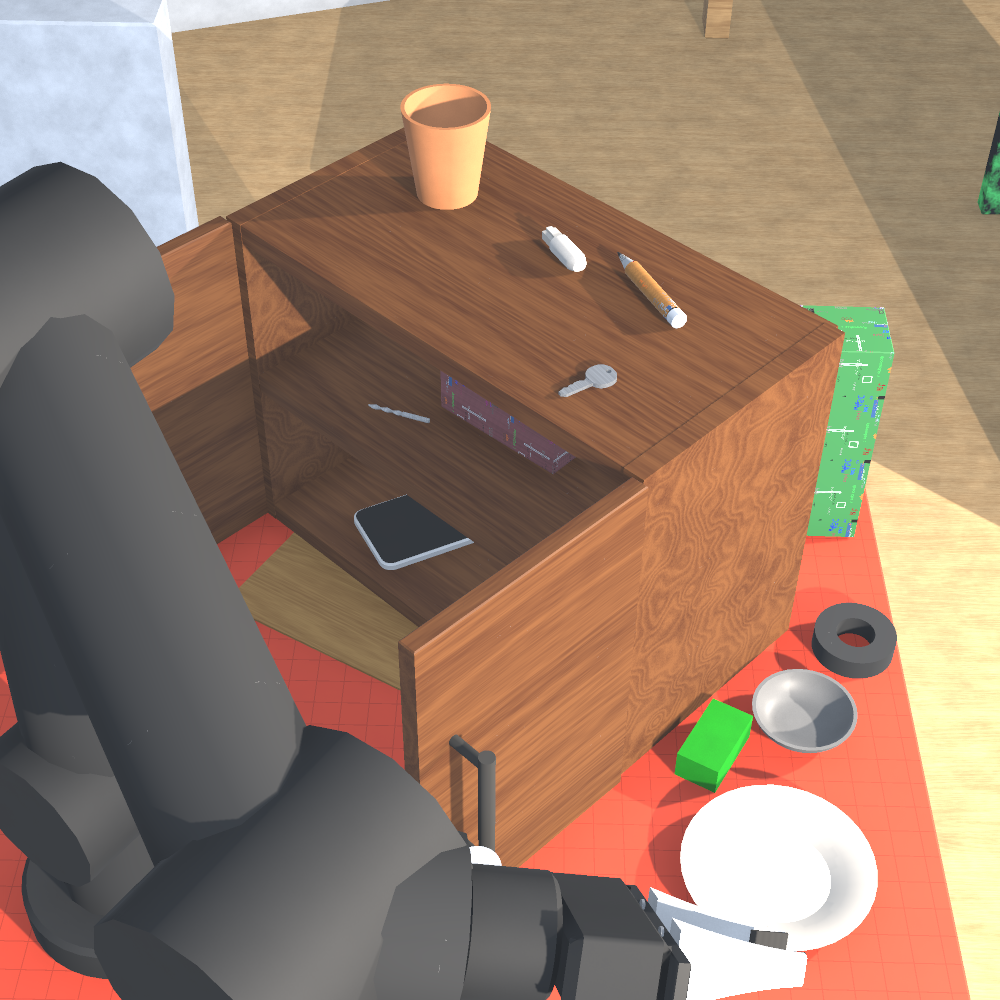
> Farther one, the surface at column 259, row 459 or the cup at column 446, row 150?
The surface at column 259, row 459
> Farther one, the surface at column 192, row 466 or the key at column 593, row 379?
The surface at column 192, row 466
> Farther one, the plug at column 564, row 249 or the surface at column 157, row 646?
The plug at column 564, row 249
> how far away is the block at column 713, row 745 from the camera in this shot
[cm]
124.5 centimetres
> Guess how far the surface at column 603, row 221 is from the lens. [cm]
125.0 centimetres
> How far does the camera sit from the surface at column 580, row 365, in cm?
112.1 centimetres
